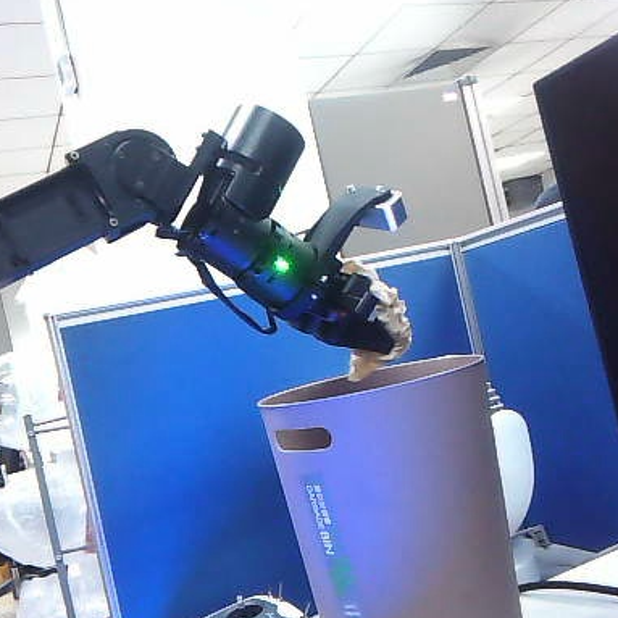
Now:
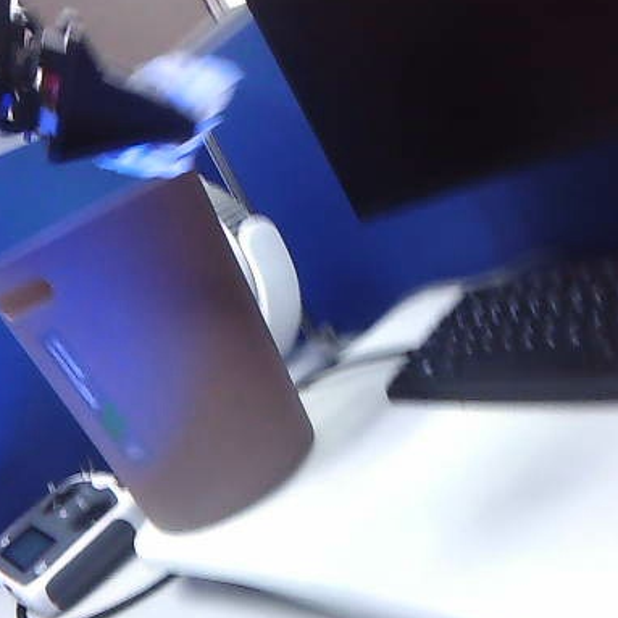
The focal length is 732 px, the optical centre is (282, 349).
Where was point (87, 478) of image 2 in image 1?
[274, 602]
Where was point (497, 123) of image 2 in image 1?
out of view
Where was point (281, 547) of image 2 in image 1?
out of view
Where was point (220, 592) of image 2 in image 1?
out of view
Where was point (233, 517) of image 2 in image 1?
out of view
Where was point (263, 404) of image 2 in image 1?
[488, 608]
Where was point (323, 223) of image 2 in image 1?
[566, 424]
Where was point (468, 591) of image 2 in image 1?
out of view
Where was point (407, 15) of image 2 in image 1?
out of view
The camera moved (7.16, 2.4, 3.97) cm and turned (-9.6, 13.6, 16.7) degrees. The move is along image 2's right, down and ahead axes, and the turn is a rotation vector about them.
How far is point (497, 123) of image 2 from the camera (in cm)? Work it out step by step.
In image 1: out of view, so can't triangulate
Depth ~ 55.0 cm
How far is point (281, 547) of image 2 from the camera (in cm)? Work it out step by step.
In image 1: out of view, so can't triangulate
Depth ~ 50.9 cm
